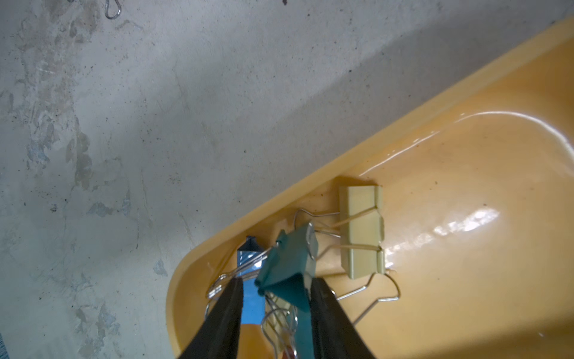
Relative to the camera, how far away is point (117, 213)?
20.1 centimetres

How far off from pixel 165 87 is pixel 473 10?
20.9 cm

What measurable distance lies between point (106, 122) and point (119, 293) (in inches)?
6.59

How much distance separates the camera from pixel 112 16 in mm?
176

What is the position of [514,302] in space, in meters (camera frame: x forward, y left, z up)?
(0.114, -0.135, -0.069)

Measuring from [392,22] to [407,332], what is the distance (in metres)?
0.184

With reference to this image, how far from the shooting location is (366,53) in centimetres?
12.4

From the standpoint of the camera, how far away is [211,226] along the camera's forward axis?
0.171 m

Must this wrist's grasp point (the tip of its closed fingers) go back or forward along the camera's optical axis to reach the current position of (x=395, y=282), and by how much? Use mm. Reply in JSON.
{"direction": "forward", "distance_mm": 36}

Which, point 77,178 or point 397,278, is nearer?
point 397,278

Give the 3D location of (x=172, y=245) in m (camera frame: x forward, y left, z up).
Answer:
(0.185, 0.097, -0.062)

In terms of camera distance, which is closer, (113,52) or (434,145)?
(434,145)

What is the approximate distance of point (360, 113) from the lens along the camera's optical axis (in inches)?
5.07

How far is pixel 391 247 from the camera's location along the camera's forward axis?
130 millimetres

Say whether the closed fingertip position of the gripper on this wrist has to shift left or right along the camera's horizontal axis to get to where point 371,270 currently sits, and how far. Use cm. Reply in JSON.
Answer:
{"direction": "right", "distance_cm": 6.1}

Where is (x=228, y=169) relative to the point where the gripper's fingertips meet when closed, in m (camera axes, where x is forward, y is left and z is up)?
(0.065, 0.039, 0.054)

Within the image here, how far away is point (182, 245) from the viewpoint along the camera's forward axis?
18.2cm

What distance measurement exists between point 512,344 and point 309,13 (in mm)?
223

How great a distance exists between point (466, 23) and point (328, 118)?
8.4 centimetres

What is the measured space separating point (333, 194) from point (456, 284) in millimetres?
88

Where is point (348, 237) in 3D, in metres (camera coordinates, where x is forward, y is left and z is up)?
(0.131, -0.047, -0.039)

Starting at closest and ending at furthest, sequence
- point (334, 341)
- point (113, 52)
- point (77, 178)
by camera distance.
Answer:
1. point (334, 341)
2. point (113, 52)
3. point (77, 178)

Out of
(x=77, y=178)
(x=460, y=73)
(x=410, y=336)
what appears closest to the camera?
(x=460, y=73)

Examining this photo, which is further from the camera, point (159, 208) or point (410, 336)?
point (159, 208)

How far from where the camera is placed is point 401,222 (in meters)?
0.127

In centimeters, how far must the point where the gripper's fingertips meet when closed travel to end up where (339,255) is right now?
6.2

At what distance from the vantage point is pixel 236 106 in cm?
15.2
